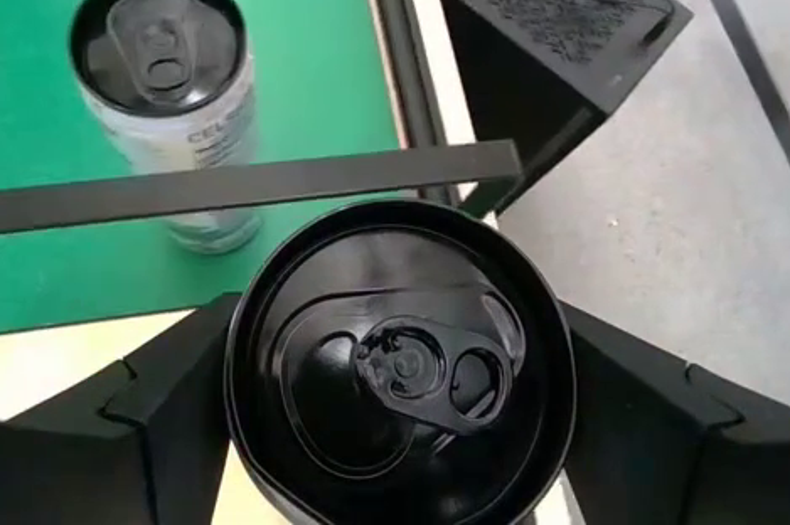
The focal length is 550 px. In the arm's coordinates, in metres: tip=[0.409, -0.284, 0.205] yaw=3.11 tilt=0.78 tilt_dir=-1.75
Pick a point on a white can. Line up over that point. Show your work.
White can: at (164, 63)
Spot straight below the gripper: (391, 319)
Error right in the image: about -0.060 m
Error up in the image: about 0.084 m
Image right, in the arm's axes = (cos(yaw), sin(yaw)) = (cos(3.11), sin(3.11)) = (-1.000, 0.032)
Image up, in the arm's axes = (-sin(yaw), cos(yaw)) = (-0.032, -1.000)
Move = error right * image right + error up * image up = -0.060 * (-1.000, 0.032) + 0.084 * (-0.032, -1.000) = (0.057, -0.086) m
Goal = tip + move = (0.409, -0.284) + (0.057, -0.086) = (0.466, -0.370) m
Distance to move = sqrt(0.057^2 + (-0.086)^2) = 0.103 m
Already lined up (within 0.02 m)? 0.103 >= 0.02, so no
